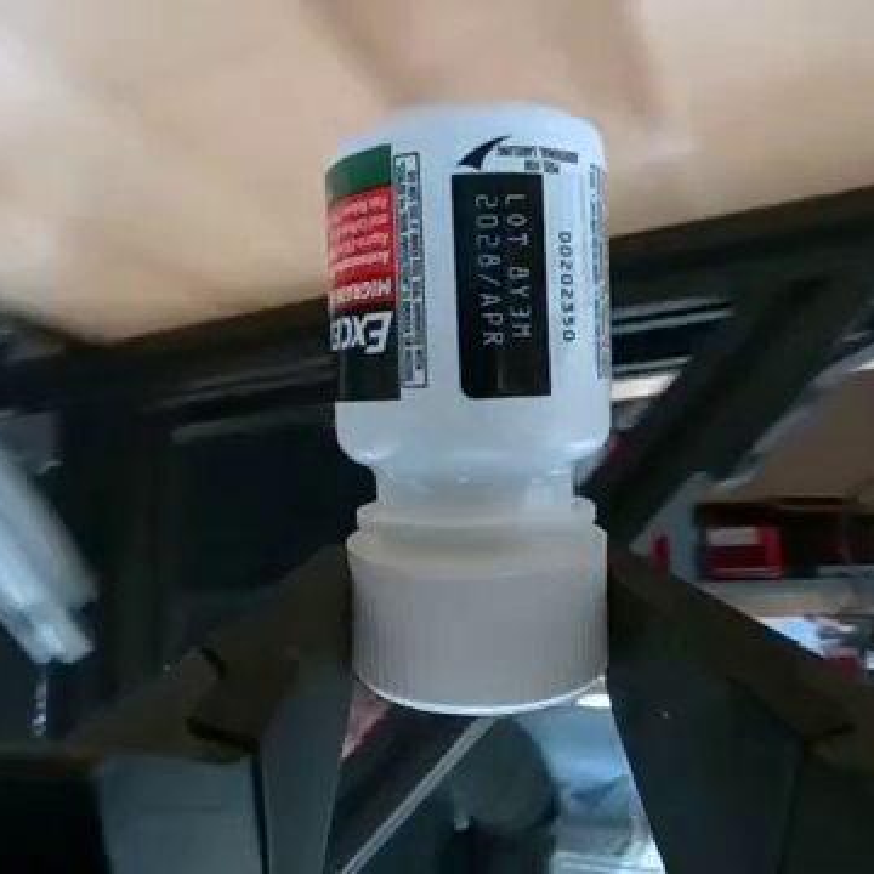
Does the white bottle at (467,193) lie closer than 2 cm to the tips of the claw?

No.

